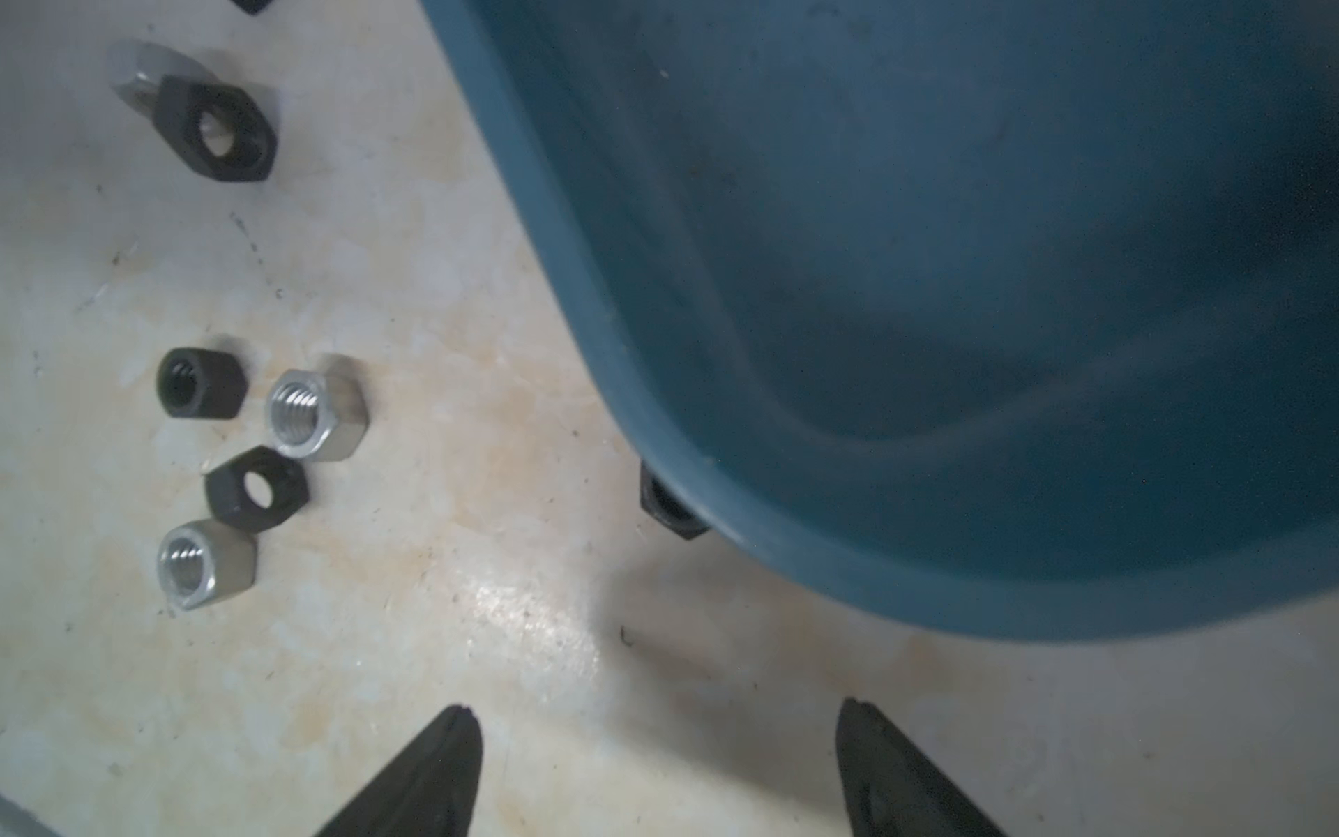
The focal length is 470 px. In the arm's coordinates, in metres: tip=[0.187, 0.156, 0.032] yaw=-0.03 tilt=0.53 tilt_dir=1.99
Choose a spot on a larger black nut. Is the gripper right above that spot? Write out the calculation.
Larger black nut: at (188, 97)
Spot straight below the gripper: (684, 666)
Offset right in the image ≈ -0.134 m
Offset up in the image ≈ 0.139 m
Image right, in the arm's axes = (cos(yaw), sin(yaw)) = (cos(-0.03), sin(-0.03)) = (1.000, -0.030)
Image up, in the arm's axes = (-sin(yaw), cos(yaw)) = (0.030, 1.000)
Move = offset right · image right + offset up · image up = -0.134 · (1.000, -0.030) + 0.139 · (0.030, 1.000) = (-0.130, 0.143) m
Target = tip + move = (0.187, 0.156) + (-0.130, 0.143) = (0.057, 0.299) m
Distance to move = √((-0.130)² + 0.143²) = 0.193 m
Lined up (within 0.02 m)? 0.193 ≥ 0.02, so no
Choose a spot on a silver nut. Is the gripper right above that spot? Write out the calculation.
Silver nut: at (314, 405)
Spot straight below the gripper: (684, 666)
Offset right in the image ≈ -0.109 m
Offset up in the image ≈ 0.061 m
Image right, in the arm's axes = (cos(yaw), sin(yaw)) = (cos(-0.03), sin(-0.03)) = (1.000, -0.030)
Image up, in the arm's axes = (-sin(yaw), cos(yaw)) = (0.030, 1.000)
Move = offset right · image right + offset up · image up = -0.109 · (1.000, -0.030) + 0.061 · (0.030, 1.000) = (-0.107, 0.064) m
Target = tip + move = (0.187, 0.156) + (-0.107, 0.064) = (0.080, 0.220) m
Distance to move = √((-0.107)² + 0.064²) = 0.125 m
Lined up (within 0.02 m)? 0.125 ≥ 0.02, so no
